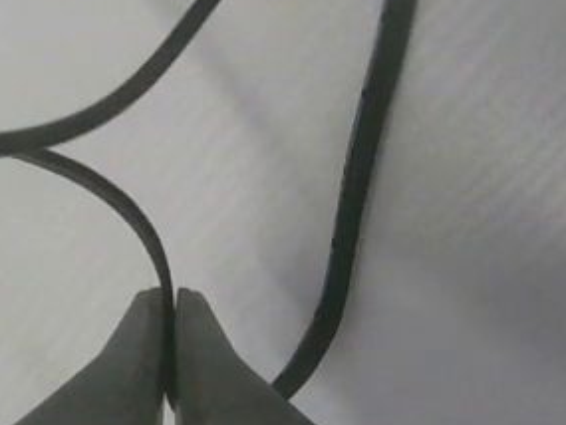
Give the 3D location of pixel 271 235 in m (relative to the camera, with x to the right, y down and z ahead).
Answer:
(-0.003, 0.005, 0.177)

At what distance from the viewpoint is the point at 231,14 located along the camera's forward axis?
0.181 meters

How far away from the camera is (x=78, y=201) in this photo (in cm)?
20.1

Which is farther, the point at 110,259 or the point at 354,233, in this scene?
the point at 110,259

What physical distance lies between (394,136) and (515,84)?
2.5cm

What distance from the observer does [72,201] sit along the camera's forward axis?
0.202 m

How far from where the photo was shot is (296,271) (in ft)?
0.573

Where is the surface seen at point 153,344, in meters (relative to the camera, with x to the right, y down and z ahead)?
(-0.020, 0.020, 0.116)

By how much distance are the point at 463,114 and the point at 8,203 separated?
126 mm

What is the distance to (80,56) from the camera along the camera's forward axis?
7.88 inches

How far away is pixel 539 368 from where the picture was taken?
15.4 cm

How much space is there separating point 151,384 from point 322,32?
98 millimetres

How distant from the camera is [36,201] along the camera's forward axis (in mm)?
208

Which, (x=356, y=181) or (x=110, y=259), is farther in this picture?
(x=110, y=259)

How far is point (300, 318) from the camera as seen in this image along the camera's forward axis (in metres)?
0.174

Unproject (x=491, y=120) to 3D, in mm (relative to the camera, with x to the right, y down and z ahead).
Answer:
(40, -18, 157)

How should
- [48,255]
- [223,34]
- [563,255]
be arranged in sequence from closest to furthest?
[563,255], [223,34], [48,255]

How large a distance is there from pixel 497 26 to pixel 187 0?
72 mm

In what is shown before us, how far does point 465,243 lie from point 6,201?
0.126 m

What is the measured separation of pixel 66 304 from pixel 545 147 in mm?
124

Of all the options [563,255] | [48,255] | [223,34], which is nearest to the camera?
[563,255]

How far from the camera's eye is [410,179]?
0.164 meters

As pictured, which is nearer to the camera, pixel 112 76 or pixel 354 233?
pixel 354 233
